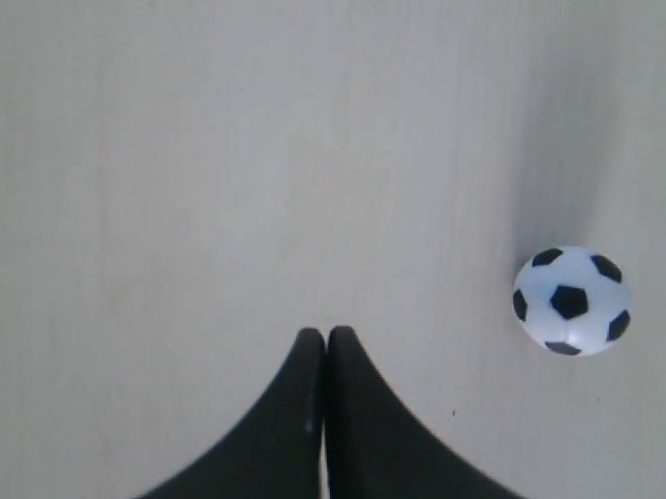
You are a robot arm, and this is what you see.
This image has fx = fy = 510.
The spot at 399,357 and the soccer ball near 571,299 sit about 2.3 inches from each other.
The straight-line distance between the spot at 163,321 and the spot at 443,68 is 5.0 inches.
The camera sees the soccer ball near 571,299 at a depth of 6.0 inches.
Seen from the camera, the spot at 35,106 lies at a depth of 6.3 inches.
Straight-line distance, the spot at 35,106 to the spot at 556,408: 8.0 inches.
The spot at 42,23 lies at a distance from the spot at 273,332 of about 4.7 inches.
